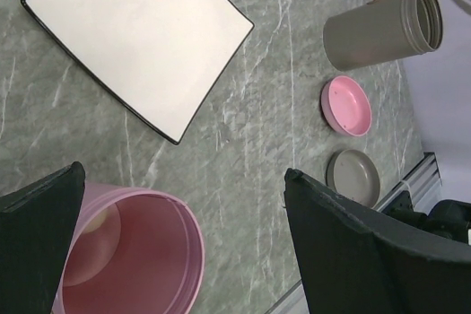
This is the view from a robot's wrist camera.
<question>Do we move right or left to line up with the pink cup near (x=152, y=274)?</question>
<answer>Left, no doubt.</answer>
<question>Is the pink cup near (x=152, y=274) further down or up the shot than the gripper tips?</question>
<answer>In the shot, the pink cup near (x=152, y=274) appears further down.</answer>
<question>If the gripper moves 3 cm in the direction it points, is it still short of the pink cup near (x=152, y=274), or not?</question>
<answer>no</answer>
